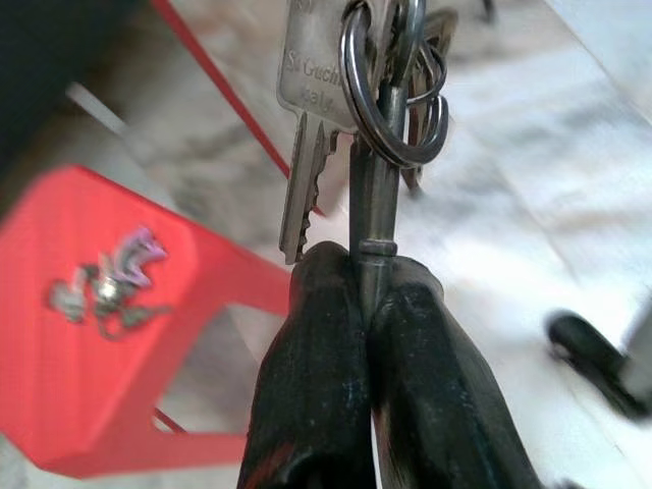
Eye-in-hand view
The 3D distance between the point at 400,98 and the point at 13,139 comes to 1040 mm.
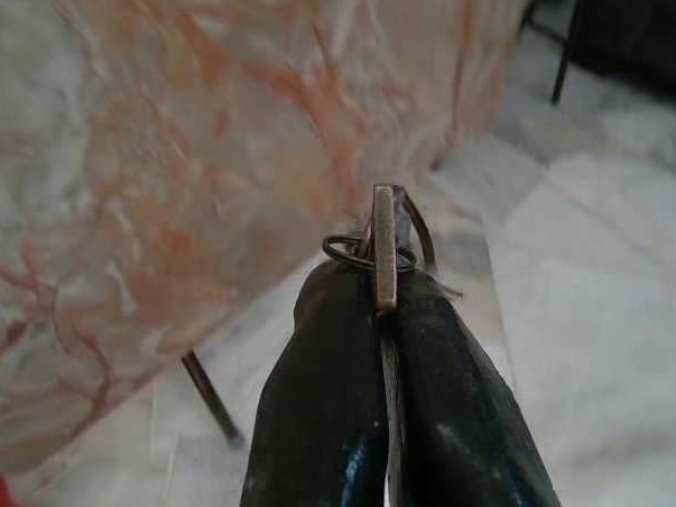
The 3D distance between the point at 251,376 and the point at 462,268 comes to 449 mm.
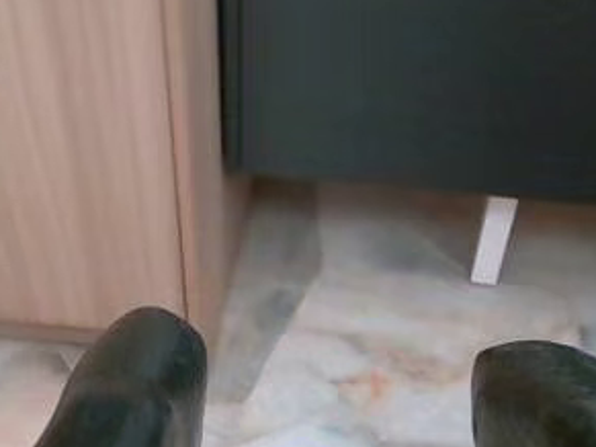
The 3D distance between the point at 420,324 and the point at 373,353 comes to 94 mm.
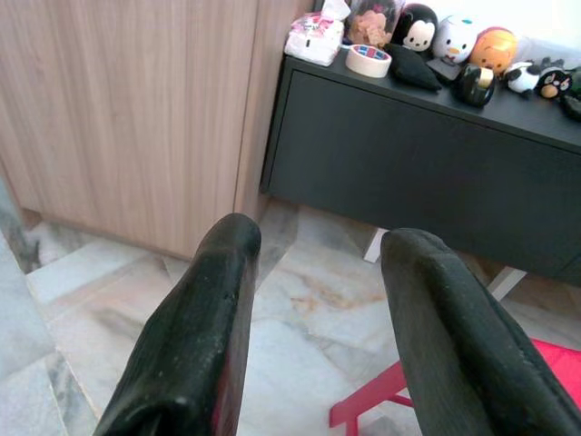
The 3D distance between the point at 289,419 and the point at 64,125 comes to 755 mm.
